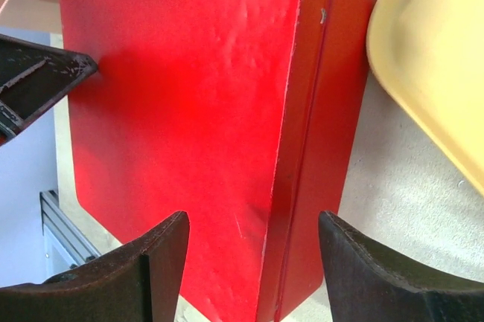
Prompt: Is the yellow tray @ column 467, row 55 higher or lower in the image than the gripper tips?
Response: Higher.

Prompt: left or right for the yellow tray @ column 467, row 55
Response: Right.

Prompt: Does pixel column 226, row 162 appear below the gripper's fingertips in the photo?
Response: No.

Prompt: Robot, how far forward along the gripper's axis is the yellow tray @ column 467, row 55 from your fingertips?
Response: 0.059 m.

